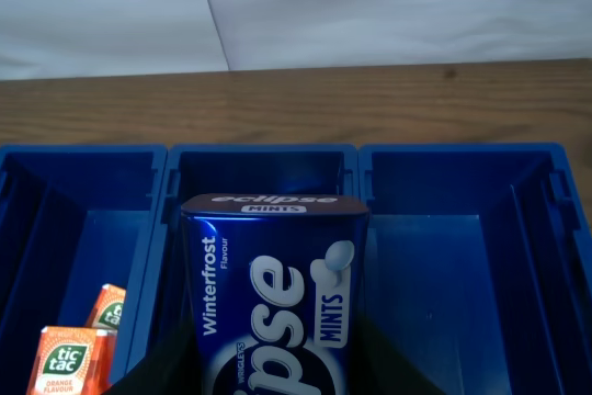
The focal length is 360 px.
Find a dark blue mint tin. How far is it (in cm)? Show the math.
Position in the image: (269, 286)
Endpoints: (191, 294), (356, 294)
Span in the image = 356 - 191 = 165 px
Physical span ~ 3.3 cm
Distance = focal length * physical span / span in the image = 360 * 3.3 / 165 = 7.2 cm
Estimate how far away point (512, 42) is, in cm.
27.1
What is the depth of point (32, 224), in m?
0.214
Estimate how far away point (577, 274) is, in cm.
15.8
